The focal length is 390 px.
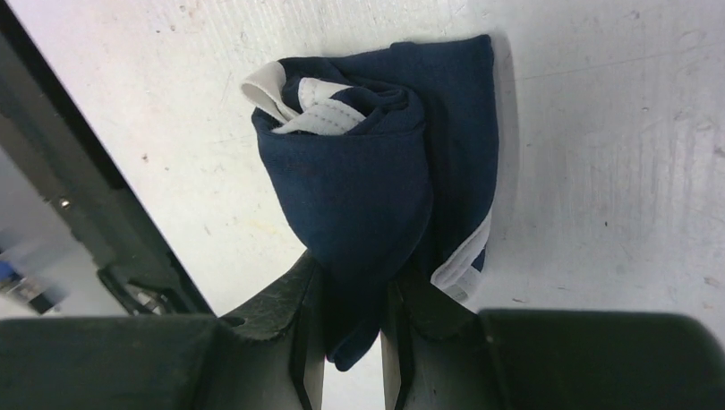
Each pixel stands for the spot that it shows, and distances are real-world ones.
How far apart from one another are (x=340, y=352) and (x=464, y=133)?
0.077 meters

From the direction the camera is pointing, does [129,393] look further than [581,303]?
No

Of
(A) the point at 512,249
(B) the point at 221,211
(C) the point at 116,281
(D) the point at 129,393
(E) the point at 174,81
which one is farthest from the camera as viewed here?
(C) the point at 116,281

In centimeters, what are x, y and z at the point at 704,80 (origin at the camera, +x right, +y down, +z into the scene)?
(6.8, -2.5, 7.6)

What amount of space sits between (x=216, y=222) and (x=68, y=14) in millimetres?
112

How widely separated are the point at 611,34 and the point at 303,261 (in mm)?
95

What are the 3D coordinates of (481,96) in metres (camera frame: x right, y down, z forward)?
(0.029, -0.027, 0.095)

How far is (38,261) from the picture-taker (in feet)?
1.697

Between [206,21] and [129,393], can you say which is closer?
[129,393]

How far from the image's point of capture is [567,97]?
0.090 m

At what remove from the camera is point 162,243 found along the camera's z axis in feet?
0.881

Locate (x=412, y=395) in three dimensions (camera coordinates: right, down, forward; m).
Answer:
(0.009, 0.035, 0.070)

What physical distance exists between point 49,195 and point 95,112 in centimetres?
16.6

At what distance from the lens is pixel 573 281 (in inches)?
4.65

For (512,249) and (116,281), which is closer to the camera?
(512,249)

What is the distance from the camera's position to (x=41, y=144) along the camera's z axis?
0.869 feet

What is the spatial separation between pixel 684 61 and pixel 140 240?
0.310 metres

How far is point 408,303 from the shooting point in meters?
0.086

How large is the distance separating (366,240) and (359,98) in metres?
0.036

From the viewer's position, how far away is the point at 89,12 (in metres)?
0.159

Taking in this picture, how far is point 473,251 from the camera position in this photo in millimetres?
115

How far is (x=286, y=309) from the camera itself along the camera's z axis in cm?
8.3

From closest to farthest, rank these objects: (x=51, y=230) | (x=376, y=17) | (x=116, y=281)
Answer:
(x=376, y=17) < (x=116, y=281) < (x=51, y=230)
